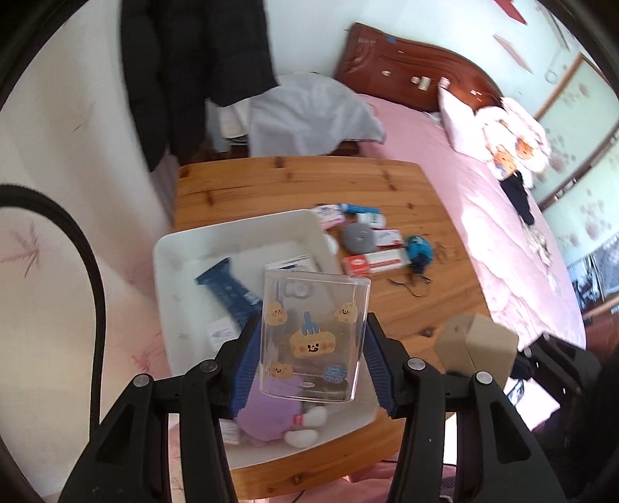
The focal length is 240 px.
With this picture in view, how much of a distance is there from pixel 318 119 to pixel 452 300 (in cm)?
71.0

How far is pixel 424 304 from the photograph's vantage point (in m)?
0.43

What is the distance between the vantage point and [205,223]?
402mm

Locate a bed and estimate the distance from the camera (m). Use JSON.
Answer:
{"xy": [484, 217], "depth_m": 0.834}

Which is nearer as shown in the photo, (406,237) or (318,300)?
(318,300)

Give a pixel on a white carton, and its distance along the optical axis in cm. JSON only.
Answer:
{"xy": [296, 263], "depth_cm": 36.6}

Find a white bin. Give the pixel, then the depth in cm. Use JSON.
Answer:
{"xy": [170, 248], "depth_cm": 30.2}

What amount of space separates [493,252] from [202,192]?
1.02 m

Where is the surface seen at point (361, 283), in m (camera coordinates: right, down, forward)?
(0.025, 0.012, 0.114)

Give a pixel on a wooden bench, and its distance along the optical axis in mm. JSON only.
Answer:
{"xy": [240, 186], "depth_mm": 454}

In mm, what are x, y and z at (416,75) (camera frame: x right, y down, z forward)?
(554, -951, 863)

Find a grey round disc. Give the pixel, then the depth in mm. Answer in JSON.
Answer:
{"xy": [359, 237], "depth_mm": 420}

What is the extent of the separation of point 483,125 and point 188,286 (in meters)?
1.79

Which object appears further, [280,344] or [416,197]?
[416,197]

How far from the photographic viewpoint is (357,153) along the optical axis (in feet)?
2.80

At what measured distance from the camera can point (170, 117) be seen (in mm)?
435

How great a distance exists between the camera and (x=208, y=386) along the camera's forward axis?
6.9cm

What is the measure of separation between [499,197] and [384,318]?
1190 millimetres

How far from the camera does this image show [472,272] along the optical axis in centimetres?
50.2

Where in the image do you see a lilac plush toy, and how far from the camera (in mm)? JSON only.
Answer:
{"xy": [271, 418], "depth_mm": 239}

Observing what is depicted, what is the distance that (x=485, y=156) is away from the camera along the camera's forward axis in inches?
44.06

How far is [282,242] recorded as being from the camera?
1.318 feet

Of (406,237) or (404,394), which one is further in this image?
(406,237)
